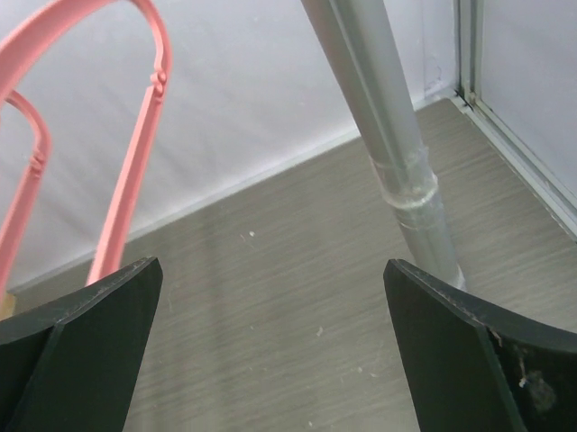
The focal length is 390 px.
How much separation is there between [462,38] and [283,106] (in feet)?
0.972

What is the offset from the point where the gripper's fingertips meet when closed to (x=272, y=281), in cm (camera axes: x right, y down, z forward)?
(-1.7, 7.9, 43.9)

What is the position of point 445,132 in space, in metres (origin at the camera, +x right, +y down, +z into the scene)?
(0.251, -0.133, 0.629)

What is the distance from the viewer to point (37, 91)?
54.2 centimetres

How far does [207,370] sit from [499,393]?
0.527 m

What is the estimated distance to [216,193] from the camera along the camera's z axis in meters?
0.739

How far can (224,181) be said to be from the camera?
0.732 metres

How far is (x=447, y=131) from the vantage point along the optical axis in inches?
24.79

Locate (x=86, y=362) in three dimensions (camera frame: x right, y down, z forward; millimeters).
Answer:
(-49, 35, 91)

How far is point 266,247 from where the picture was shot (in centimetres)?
62.7

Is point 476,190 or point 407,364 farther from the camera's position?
point 476,190

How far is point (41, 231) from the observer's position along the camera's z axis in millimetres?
726

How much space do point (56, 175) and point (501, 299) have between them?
0.690 meters

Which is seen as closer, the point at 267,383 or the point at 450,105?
the point at 267,383

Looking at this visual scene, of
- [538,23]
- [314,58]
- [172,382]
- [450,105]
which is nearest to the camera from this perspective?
[538,23]

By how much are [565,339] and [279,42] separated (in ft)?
1.887

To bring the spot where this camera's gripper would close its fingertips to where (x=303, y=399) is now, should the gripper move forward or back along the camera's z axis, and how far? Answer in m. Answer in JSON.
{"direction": "forward", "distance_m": 0.328}

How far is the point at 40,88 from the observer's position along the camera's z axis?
540mm

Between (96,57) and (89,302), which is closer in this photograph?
(89,302)

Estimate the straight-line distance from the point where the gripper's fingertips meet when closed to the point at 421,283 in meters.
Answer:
0.057

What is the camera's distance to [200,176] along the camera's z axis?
71.8 centimetres

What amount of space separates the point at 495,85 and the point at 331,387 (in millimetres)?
493

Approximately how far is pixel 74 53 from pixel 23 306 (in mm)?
529

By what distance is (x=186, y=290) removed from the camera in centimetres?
63.7

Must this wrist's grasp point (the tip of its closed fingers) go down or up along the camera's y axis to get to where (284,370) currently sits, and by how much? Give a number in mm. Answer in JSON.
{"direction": "down", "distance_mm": 182}

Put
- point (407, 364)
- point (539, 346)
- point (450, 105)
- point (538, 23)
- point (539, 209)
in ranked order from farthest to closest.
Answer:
1. point (450, 105)
2. point (539, 209)
3. point (538, 23)
4. point (407, 364)
5. point (539, 346)

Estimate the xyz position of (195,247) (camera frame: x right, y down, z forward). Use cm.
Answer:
(-16.5, 5.7, 68.2)
